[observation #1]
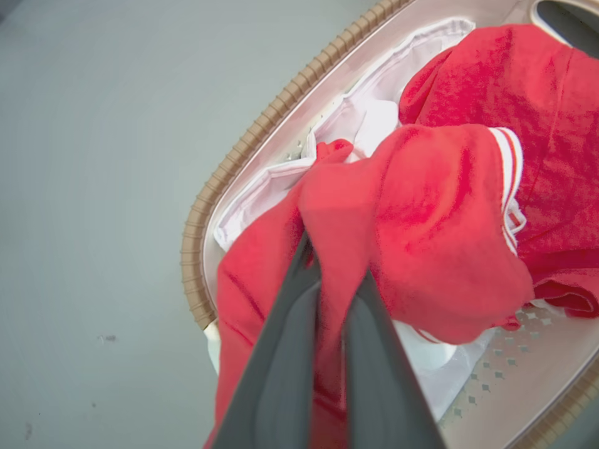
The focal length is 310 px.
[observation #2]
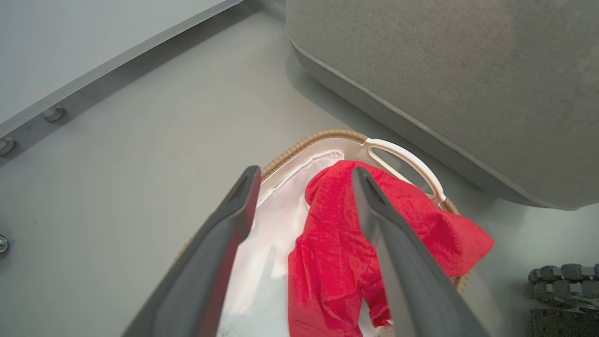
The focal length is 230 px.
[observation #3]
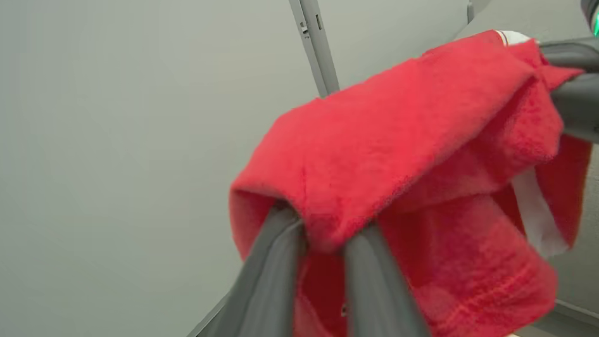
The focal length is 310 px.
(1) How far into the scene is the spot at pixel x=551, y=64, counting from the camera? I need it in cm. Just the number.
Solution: 10.3
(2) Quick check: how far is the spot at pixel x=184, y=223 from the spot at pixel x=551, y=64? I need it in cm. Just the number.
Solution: 57.7
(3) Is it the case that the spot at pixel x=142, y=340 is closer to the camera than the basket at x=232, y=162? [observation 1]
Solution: No
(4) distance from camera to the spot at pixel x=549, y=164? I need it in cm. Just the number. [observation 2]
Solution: 26.7
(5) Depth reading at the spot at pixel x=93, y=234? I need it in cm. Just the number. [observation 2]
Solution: 34.7
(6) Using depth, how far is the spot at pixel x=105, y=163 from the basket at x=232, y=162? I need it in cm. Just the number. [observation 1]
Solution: 24.5
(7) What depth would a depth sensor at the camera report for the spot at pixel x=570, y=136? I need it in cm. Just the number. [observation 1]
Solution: 15.3
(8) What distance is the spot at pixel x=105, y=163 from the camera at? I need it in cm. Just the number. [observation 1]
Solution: 34.4
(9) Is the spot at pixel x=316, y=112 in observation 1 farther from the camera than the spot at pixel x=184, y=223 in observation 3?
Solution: No
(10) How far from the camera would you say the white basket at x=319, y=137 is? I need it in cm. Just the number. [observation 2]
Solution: 28.8
